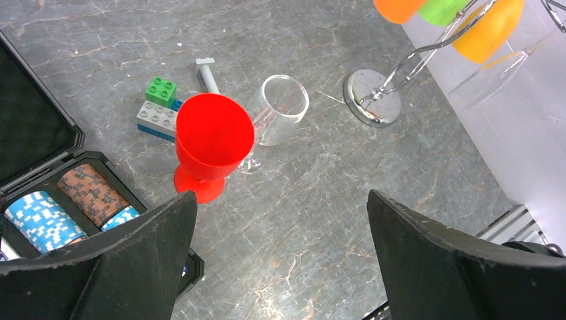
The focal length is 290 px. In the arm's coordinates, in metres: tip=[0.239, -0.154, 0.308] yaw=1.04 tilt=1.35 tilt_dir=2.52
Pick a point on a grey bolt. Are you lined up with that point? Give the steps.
Grey bolt: pixel (208, 72)
Where the gripper would land if lowered straight down: (209, 261)
Offset right in the picture ≈ -0.038 m
Offset up in the picture ≈ 0.299 m
Picture right, in the arm's axes = (cos(yaw), sin(yaw)) = (cos(1.04), sin(1.04)) = (0.506, 0.862)
Picture up, in the arm's axes = (-sin(yaw), cos(yaw)) = (-0.862, 0.506)
Move = offset right × picture right + offset up × picture up = -0.038 × (0.506, 0.862) + 0.299 × (-0.862, 0.506) = (-0.277, 0.119) m
Target = tip + move = (0.239, -0.154) + (-0.277, 0.119) = (-0.038, -0.035) m
Length of the move = √((-0.277)² + 0.119²) = 0.301 m
Lined up (within 0.02 m)? 0.301 ≥ 0.02, so no
